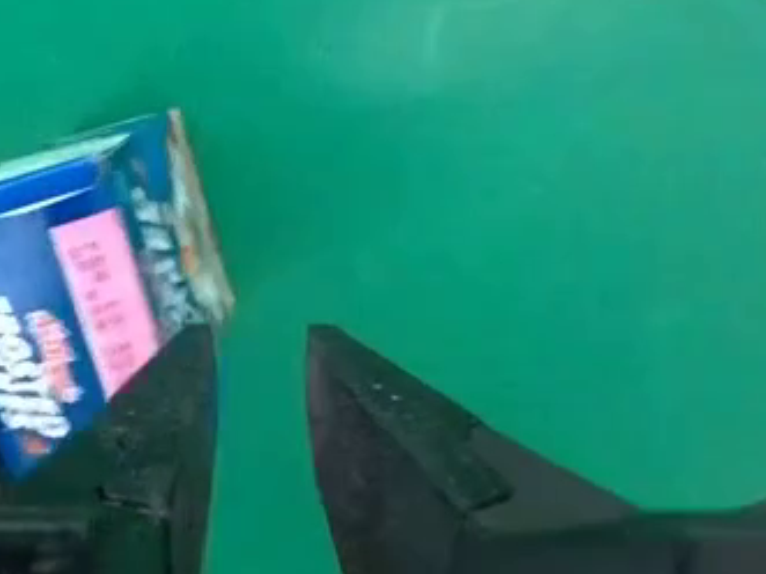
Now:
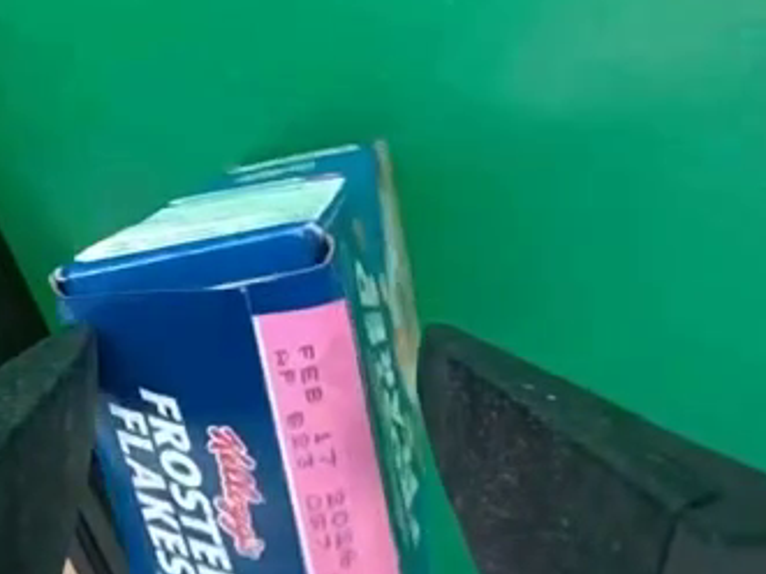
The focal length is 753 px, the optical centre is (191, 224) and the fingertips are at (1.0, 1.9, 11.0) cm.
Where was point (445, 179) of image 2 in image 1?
[240, 146]
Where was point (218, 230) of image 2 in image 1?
[28, 169]
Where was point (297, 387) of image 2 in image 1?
[88, 273]
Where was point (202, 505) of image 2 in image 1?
[31, 371]
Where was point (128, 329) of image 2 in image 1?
out of view
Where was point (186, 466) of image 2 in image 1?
[15, 345]
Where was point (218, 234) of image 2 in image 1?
[26, 172]
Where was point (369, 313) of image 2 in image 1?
[148, 227]
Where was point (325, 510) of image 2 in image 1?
[118, 355]
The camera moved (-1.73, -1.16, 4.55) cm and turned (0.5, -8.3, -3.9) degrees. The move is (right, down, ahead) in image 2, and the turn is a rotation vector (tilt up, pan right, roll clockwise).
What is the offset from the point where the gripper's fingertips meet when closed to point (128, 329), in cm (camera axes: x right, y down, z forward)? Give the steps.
In image 1: out of view, so can't triangulate
Depth by eye ≈ 9.5 cm
Right of the camera = (x − centre x) × depth ÷ focal length = (128 − 191) × 9.5 ÷ 753 = -0.8 cm
Down from the camera = (y − centre y) × depth ÷ focal length = (329 − 224) × 9.5 ÷ 753 = 1.3 cm
From the fingertips = (right, down, depth) − fingertips = (-0.8, 1.3, 9.5) − (1.0, 1.9, 11.0) = (-1.8, -0.6, -1.5) cm
Is that point where the fingertips would close? maybe
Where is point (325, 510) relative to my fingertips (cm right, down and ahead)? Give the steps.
In image 1: (118, 355)
Lens distortion: small
Corrected for the turn = (118, 355) rotated by (-0.5, 8.3, 3.9) degrees = (218, 360)
Parallax in y = 360 − 510 = -150 px
Pixels from centre = 360 − 224 = 136 px
Depth = (focal length × move down − pixels from centre × move ahead) ÷ parallax = (753 × (-1.16) − 136 × 4.55) ÷ (-150) = (-873.48 − 618.8) ÷ (-150) = -1492.28 ÷ (-150) = 9.9 cm
Right of the camera = (x − centre x) × depth ÷ focal length = (325 − 191) × 9.9 ÷ 753 = 1.8 cm
Down from the camera = (y − centre y) × depth ÷ focal length = (510 − 224) × 9.9 ÷ 753 = 3.8 cm
From the fingertips = (right, down, depth) − fingertips = (1.8, 3.8, 9.9) − (1.0, 1.9, 11.0) = (0.8, 1.9, -1.1) cm
Is that point where the fingertips would close? maybe
